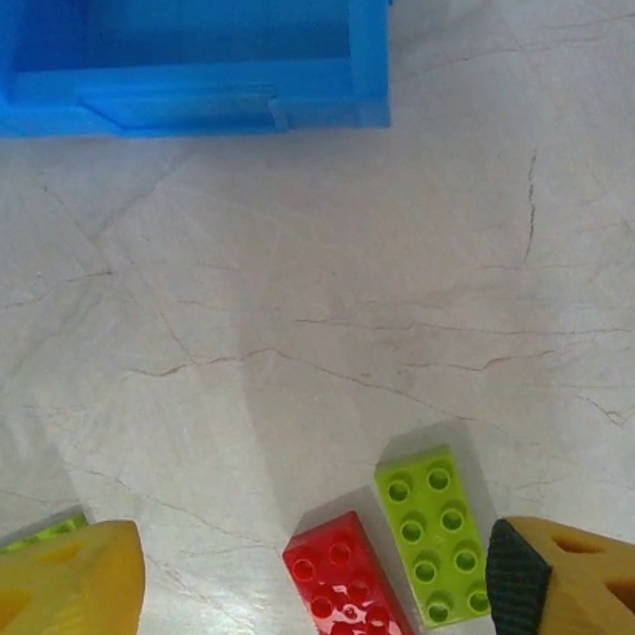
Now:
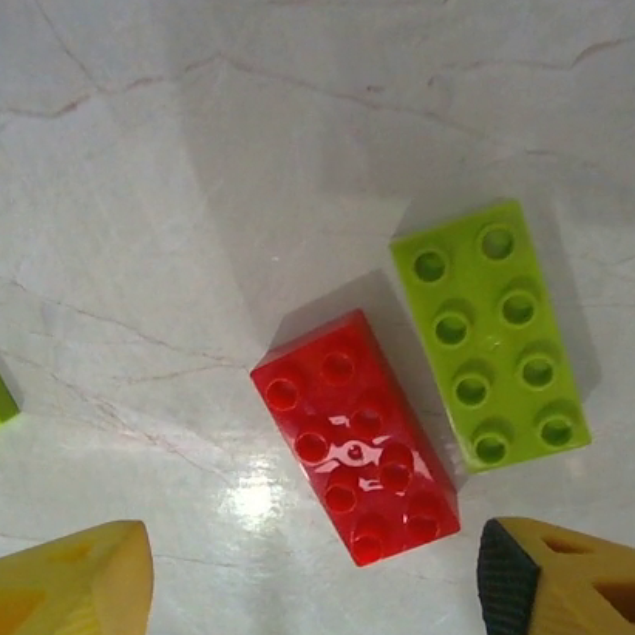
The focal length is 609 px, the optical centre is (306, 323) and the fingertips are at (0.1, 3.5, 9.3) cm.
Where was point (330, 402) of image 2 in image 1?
[334, 576]
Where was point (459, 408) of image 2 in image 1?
[418, 583]
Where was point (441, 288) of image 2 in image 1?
[405, 504]
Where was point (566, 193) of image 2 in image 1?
[483, 444]
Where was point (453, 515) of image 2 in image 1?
out of view
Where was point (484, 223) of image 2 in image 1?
[430, 466]
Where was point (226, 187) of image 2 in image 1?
[270, 427]
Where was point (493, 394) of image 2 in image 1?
[439, 575]
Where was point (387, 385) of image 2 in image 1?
[371, 566]
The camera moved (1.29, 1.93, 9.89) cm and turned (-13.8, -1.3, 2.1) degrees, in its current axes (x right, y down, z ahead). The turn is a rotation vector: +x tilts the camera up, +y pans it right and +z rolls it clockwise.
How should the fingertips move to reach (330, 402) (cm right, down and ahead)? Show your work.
Same point in image 1: (334, 576)
Lens distortion: small
Without the rotation = (334, 576) rotated by (13.8, 1.3, -2.1) degrees = (352, 416)
Shift in x = 352 - 330 = 22 px
Pixels from centre = 352 - 306 = 46 px
Depth = (focal length × move right - pixels from centre × move ahead) / shift = (609 × 1.29 - 46 × 9.89) / 22 = (785.61 - 454.94) / 22 = 330.67 / 22 = 15.0 cm
Right of the camera = (x - centre x) × depth / focal length = (330 - 306) × 15.0 / 609 = 0.6 cm
Down from the camera = (y - centre y) × depth / focal length = (402 - 323) × 15.0 / 609 = 1.9 cm
Offset = (right, down, depth) - fingertips = (0.6, 1.9, 15.0) - (0.1, 3.5, 9.3) = (0.5, -1.6, 5.7) cm
Between the fingers? no
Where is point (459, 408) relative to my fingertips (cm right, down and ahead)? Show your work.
Same point in image 1: (418, 583)
Lens distortion: small
Without the rotation = (418, 583) rotated by (13.8, 1.3, -2.1) degrees = (431, 420)
Shift in x = 431 - 459 = -28 px
Pixels from centre = 431 - 306 = 125 px
Depth = (focal length × move right - pixels from centre × move ahead) / shift = (609 × 1.29 - 125 × 9.89) / (-28) = (785.61 - 1236.25) / (-28) = -450.64 / (-28) = 16.1 cm
Right of the camera = (x - centre x) × depth / focal length = (459 - 306) × 16.1 / 609 = 4.0 cm
Down from the camera = (y - centre y) × depth / focal length = (408 - 323) × 16.1 / 609 = 2.2 cm
Offset = (right, down, depth) - fingertips = (4.0, 2.2, 16.1) - (0.1, 3.5, 9.3) = (3.9, -1.3, 6.8) cm
Between the fingers? no
